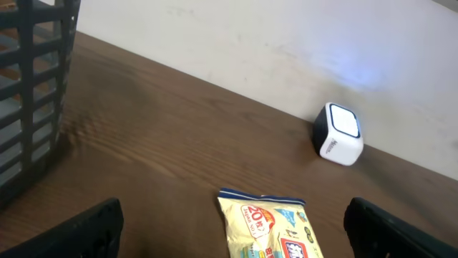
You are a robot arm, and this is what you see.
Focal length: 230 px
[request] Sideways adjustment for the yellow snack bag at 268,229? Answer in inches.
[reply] It's 1.7 in to the right.
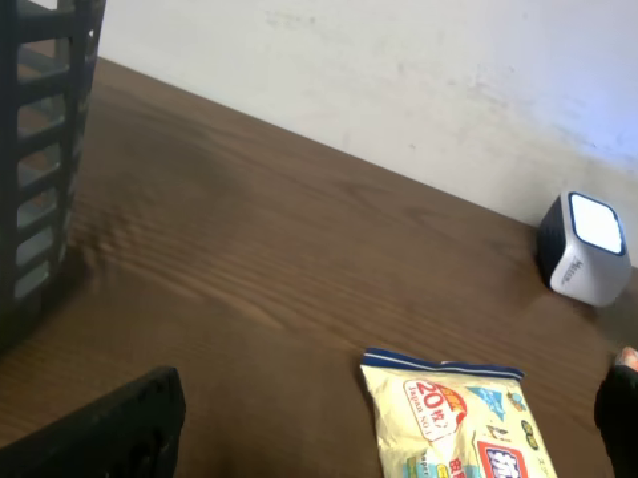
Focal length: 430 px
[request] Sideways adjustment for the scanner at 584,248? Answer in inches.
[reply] It's 8.8 in to the right.
